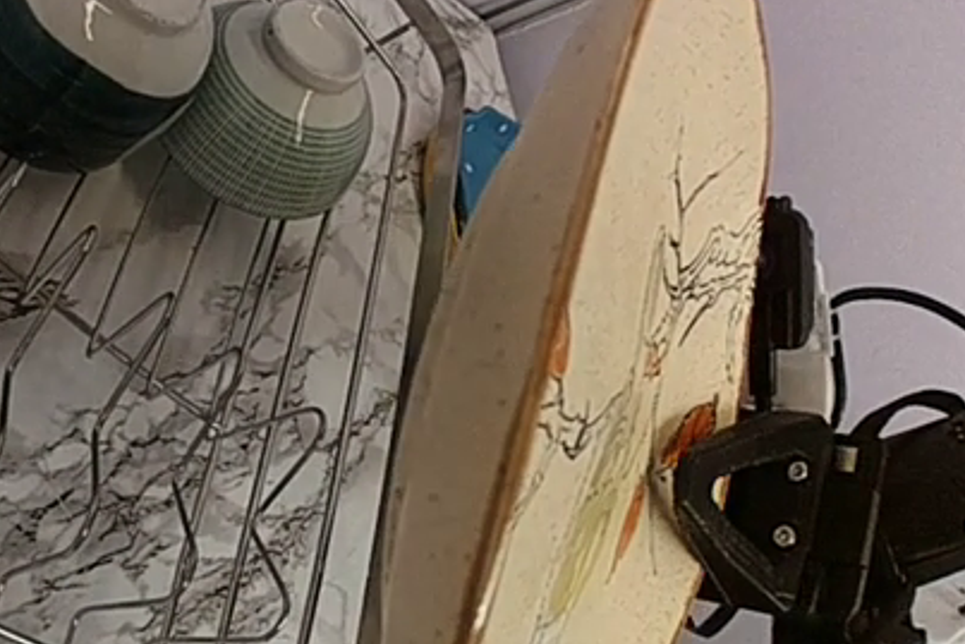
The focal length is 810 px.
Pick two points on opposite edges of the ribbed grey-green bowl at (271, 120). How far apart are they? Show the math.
True span ≈ 9.8 cm
Opposite edges: (241, 210), (322, 2)
Apparent span = sqrt((322 - 241)^2 + (210 - 2)^2) = 223 px
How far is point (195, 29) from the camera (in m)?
0.273
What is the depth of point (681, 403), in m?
0.198
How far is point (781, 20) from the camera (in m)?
0.706
